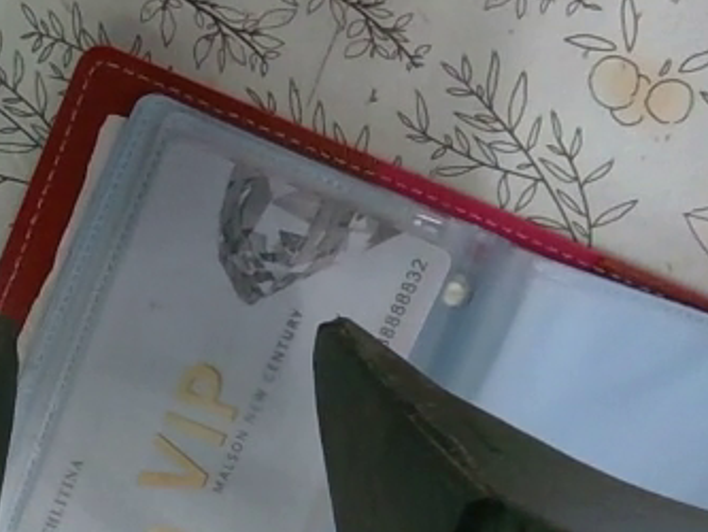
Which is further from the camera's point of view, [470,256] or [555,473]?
[470,256]

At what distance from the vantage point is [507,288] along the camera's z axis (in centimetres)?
17.0

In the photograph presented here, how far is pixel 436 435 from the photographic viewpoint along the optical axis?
0.098 m

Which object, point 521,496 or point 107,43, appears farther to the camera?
point 107,43

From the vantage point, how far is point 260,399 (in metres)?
0.170

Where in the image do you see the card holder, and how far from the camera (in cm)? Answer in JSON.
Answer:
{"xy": [619, 369], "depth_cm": 17.5}

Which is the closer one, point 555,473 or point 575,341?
point 555,473

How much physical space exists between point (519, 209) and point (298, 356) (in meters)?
0.050

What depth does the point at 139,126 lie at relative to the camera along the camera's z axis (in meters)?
0.158

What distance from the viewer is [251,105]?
0.170 meters

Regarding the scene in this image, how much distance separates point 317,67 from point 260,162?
23mm

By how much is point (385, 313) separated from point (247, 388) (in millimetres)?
28

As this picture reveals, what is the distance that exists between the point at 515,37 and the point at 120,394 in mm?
97

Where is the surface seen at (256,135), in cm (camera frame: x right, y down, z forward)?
(-1.8, -2.4, 16.7)

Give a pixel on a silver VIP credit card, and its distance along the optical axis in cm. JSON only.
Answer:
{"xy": [258, 241], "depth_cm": 16.3}

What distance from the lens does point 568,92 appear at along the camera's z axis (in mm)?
176

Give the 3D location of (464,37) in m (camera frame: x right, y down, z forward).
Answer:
(0.019, -0.041, 0.172)

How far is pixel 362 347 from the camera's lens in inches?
5.12

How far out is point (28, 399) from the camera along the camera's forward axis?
0.541 feet
